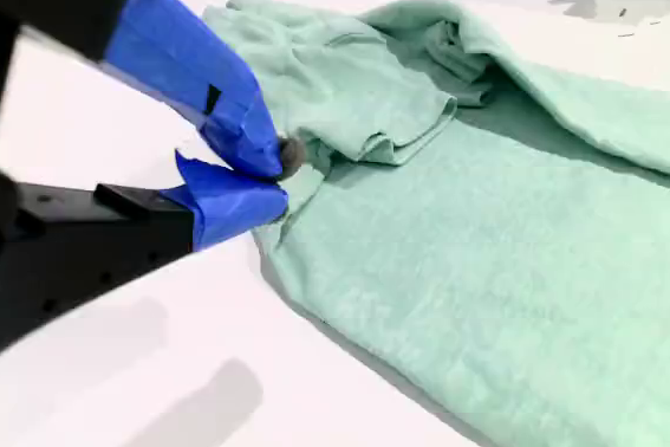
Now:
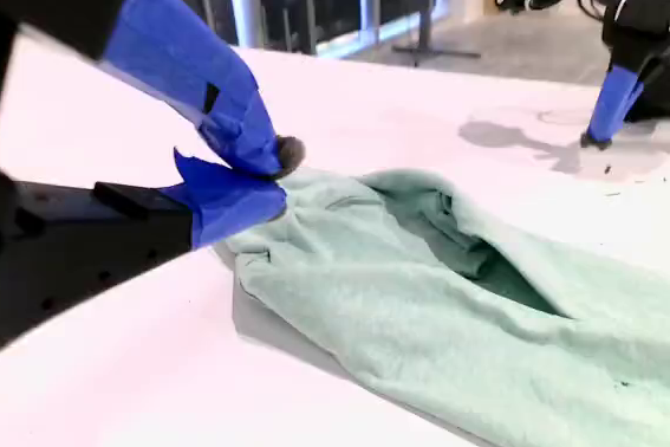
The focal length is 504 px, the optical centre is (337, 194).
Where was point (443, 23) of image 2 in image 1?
out of view
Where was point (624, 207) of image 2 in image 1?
[638, 46]
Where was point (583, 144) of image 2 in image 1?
out of view
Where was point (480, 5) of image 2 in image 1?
out of view
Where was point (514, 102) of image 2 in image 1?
out of view
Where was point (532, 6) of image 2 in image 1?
out of view
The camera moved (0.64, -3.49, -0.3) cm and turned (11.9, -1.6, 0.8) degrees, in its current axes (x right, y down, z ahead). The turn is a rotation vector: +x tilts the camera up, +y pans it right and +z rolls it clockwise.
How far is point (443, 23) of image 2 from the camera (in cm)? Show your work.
Same point in image 1: out of view, so can't triangulate
Estimated depth ≈ 317.6 cm
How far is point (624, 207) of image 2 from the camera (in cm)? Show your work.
Same point in image 1: (638, 46)
Lens distortion: too large to triangulate
Estimated depth ≈ 26.3 cm
